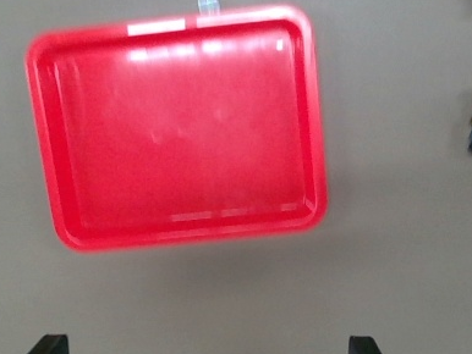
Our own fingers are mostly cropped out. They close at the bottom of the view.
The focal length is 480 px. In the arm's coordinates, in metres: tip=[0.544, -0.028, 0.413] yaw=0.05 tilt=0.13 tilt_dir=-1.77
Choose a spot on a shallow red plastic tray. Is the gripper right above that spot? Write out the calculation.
Shallow red plastic tray: at (180, 131)
Where the gripper would land: (242, 145)
Gap right in the picture ≈ -0.074 m
Gap up in the picture ≈ 0.019 m
Picture right, in the arm's axes = (cos(yaw), sin(yaw)) = (cos(0.05), sin(0.05)) = (0.999, 0.050)
Picture up, in the arm's axes = (-sin(yaw), cos(yaw)) = (-0.050, 0.999)
Move = gap right × picture right + gap up × picture up = -0.074 × (0.999, 0.050) + 0.019 × (-0.050, 0.999) = (-0.075, 0.015) m
Target = tip + move = (0.544, -0.028) + (-0.075, 0.015) = (0.469, -0.013) m
Distance to move = √((-0.075)² + 0.015²) = 0.076 m
Lined up (within 0.02 m)? 0.076 ≥ 0.02, so no
